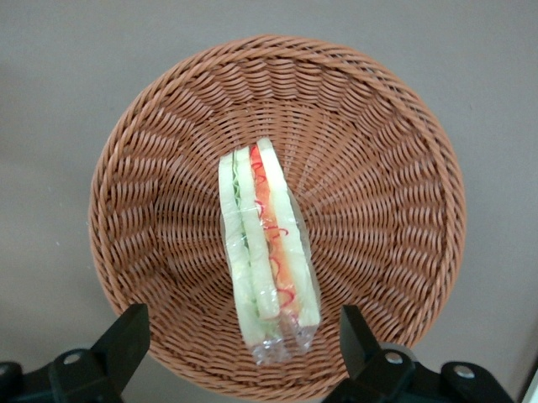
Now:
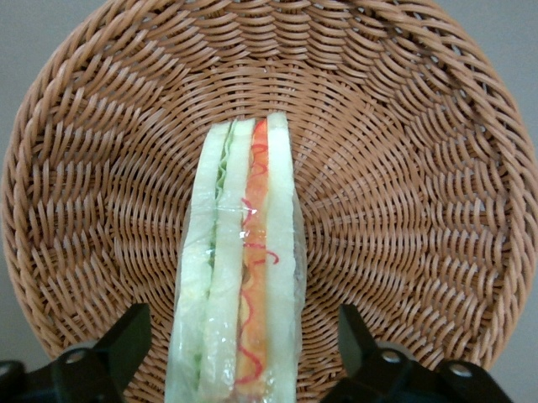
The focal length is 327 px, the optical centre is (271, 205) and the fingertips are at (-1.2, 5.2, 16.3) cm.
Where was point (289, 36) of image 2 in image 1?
[257, 85]
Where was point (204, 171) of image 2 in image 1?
[224, 190]
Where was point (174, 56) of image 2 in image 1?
[183, 118]
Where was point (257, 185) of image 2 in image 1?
[262, 189]
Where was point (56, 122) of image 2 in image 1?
[116, 182]
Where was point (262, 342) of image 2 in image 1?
[290, 282]
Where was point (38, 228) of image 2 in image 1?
[118, 259]
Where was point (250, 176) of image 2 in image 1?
[256, 185]
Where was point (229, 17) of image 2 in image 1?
[215, 84]
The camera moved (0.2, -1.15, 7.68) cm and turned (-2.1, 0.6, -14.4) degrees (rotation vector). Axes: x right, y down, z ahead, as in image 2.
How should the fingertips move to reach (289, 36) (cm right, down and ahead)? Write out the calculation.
Same point in image 1: (257, 85)
Lens distortion: small
With the camera's turn undone = (257, 85) rotated by (2.1, -0.6, 14.4) degrees = (286, 71)
Parallax in y = 71 - 36 = 35 px
Pixels from centre = 71 - 205 = -134 px
Depth = (focal length * move down - pixels from centre * move ahead) / parallax = (327 * (-1.15) - (-134) * 7.68) / 35 = (-376.05 - (-1029.12)) / 35 = 653.07 / 35 = 18.7 cm
Right of the camera ~ 1.1 cm
Down from the camera ~ -9.8 cm
Offset = (right, down, depth) - fingertips = (1.1, -9.8, 18.7) - (-1.2, 5.2, 16.3) = (2.3, -15.0, 2.4) cm
Between the fingers? no
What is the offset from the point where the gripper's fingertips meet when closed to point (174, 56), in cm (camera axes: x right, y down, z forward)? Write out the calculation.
Same point in image 1: (183, 118)
Lens distortion: small
With the camera's turn undone = (183, 118) rotated by (2.1, -0.6, 14.4) degrees = (205, 85)
Parallax in x = 205 - 174 = 31 px
Pixels from centre = 205 - 271 = -66 px
Depth = (focal length * move right - pixels from centre * move ahead) / parallax = (327 * 0.2 - (-66) * 7.68) / 31 = (65.4 - (-506.88)) / 31 = 572.28 / 31 = 18.5 cm
Right of the camera = (x - centre x) * depth / focal length = (174 - 271) * 18.5 / 327 = -5.5 cm
Down from the camera = (y - centre y) * depth / focal length = (56 - 205) * 18.5 / 327 = -8.4 cm
Offset = (right, down, depth) - fingertips = (-5.5, -8.4, 18.5) - (-1.2, 5.2, 16.3) = (-4.3, -13.6, 2.2) cm
Between the fingers? no
